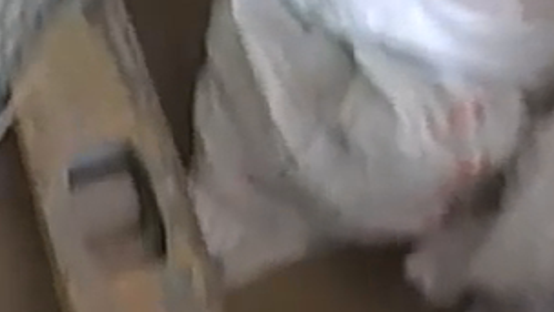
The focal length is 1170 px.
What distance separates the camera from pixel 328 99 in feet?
3.64

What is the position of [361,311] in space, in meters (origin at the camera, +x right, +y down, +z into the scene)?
(0.093, 0.172, 1.337)

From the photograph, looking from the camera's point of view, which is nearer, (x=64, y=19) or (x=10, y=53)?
(x=10, y=53)

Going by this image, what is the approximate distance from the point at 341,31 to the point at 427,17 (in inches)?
2.99

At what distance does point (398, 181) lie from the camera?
1.09 meters

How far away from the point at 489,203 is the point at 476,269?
0.205 feet

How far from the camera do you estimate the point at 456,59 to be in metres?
1.04

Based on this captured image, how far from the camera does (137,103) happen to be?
127.7 cm

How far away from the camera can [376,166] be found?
1084 millimetres

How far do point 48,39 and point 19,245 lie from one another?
0.24 m

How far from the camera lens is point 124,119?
126.2cm

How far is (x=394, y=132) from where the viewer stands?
1.06m

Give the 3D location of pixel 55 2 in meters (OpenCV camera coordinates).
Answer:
(-0.247, -0.170, 1.290)

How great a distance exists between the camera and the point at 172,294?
1158 millimetres

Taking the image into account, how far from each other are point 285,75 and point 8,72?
288mm

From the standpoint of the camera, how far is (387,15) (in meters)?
1.04

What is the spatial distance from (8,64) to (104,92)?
0.13m

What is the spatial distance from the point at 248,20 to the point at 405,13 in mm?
165

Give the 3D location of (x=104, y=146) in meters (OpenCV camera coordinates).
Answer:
(-0.185, -0.010, 1.256)

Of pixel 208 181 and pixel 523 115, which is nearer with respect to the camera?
pixel 523 115
